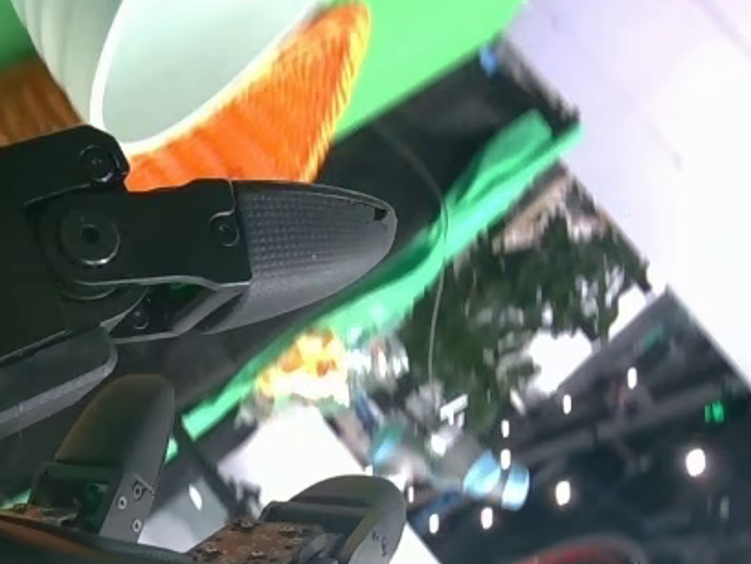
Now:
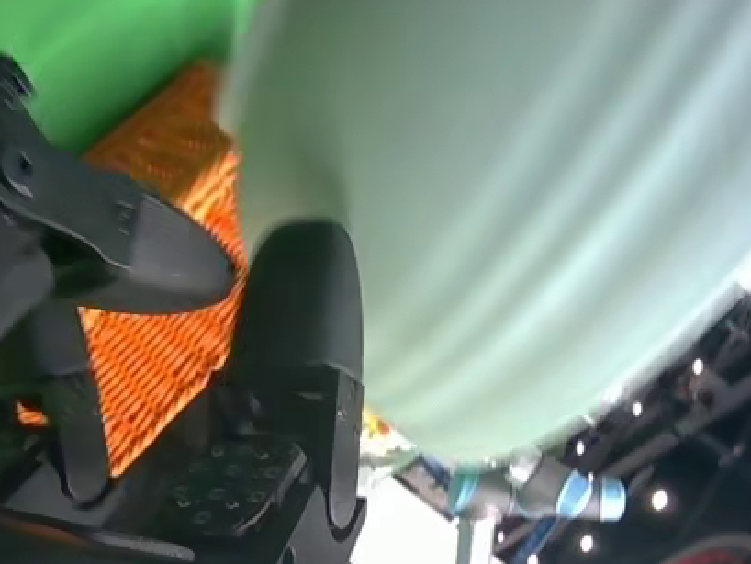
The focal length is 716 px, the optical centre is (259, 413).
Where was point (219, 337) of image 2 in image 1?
hidden
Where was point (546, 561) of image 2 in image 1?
[445, 526]
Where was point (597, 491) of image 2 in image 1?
[504, 474]
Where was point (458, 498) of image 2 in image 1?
[377, 450]
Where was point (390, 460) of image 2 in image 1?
[320, 404]
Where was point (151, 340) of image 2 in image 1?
hidden
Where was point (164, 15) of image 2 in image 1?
out of view
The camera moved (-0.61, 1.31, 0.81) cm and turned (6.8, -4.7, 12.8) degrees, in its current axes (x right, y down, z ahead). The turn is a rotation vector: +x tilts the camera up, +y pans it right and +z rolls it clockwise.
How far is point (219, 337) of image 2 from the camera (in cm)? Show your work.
Match in image 1: hidden, so can't triangulate
Depth ~ 49.9 cm
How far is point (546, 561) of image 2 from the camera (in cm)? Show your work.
Match in image 1: (445, 526)
Lens distortion: small
Without the rotation = (445, 526) rotated by (-6.8, 4.7, -12.8) degrees = (545, 565)
Disparity in y = 565 - 561 = 4 px, too small to triangulate
Depth ~ 554.2 cm
